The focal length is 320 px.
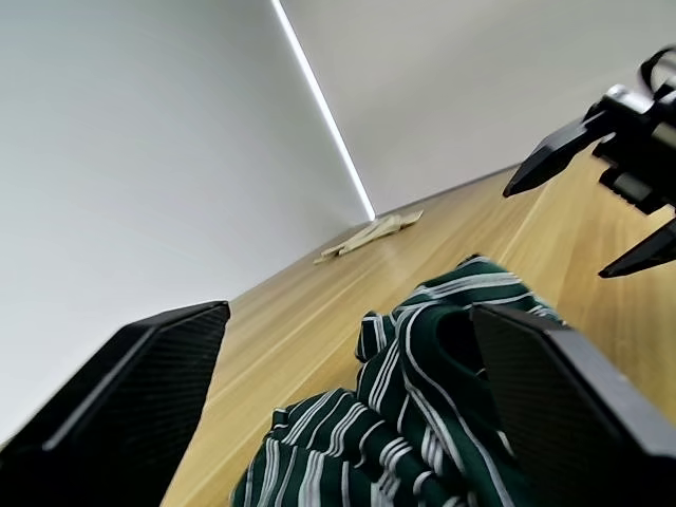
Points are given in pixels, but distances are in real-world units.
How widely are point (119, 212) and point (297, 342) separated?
476 mm

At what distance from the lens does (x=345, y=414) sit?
209 mm

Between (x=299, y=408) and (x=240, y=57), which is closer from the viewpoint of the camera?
(x=299, y=408)

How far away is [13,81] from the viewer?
1.668 feet

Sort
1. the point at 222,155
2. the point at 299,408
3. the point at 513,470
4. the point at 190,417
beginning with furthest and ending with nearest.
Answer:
1. the point at 222,155
2. the point at 299,408
3. the point at 513,470
4. the point at 190,417

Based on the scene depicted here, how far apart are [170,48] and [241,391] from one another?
0.810 meters

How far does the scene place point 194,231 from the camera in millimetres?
732

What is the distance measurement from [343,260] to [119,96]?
1.850 feet

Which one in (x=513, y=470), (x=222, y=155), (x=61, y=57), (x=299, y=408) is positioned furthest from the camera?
(x=222, y=155)

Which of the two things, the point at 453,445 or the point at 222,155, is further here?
the point at 222,155

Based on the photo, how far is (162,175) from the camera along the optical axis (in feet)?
2.264

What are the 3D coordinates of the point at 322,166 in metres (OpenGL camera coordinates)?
(-0.068, 0.347, -1.028)

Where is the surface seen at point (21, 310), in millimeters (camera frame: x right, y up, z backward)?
(-509, -57, -500)

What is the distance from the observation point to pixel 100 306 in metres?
0.583

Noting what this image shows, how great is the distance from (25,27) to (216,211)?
0.445 metres

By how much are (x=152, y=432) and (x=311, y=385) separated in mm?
258

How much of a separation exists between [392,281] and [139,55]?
732 mm

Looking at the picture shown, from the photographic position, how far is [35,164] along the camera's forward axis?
1.722ft

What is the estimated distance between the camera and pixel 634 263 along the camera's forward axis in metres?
0.184

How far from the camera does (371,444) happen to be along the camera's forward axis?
17.9cm

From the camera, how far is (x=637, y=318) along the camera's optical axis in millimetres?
220

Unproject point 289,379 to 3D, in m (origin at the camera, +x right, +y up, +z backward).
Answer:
(-0.056, -0.111, -0.334)

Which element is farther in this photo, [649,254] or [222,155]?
[222,155]
